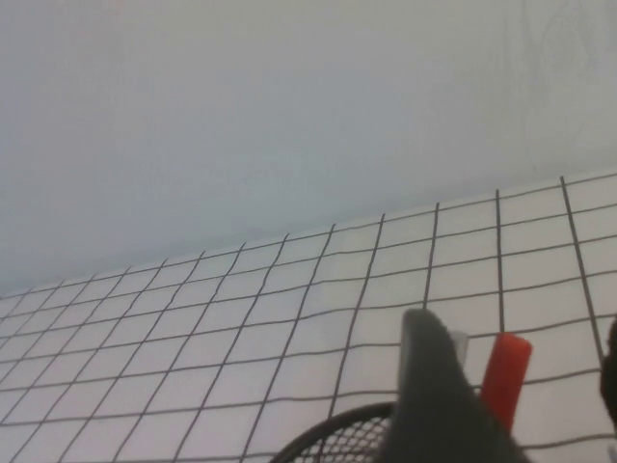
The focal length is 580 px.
The red-capped pen at pixel (504, 372) sits 148 millimetres from the camera.
Measured from the camera, point (558, 305) is 348 millimetres away.
The distance from the camera to point (338, 151) is 507 millimetres.
